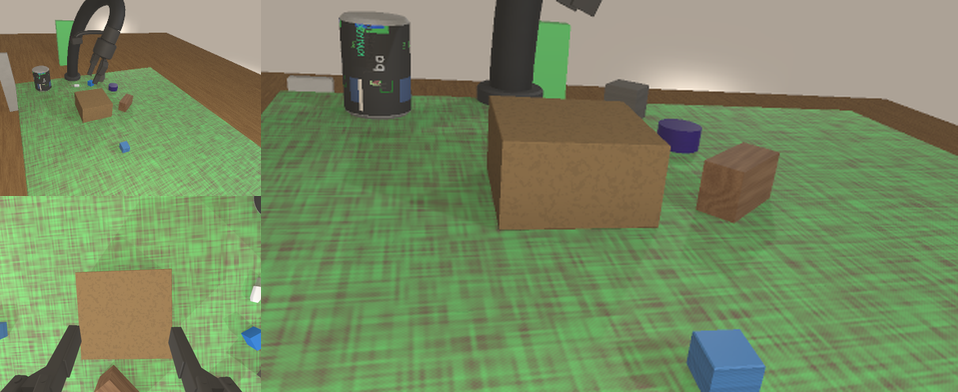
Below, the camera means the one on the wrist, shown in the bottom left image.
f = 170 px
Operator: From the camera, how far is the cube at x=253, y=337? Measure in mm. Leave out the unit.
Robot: 278
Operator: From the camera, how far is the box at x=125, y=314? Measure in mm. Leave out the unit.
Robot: 236
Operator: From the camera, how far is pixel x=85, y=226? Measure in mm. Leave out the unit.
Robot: 296
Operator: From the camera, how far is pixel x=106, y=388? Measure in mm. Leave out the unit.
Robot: 277
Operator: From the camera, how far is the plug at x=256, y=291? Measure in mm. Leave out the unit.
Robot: 282
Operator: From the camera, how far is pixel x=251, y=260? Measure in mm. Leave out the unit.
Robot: 288
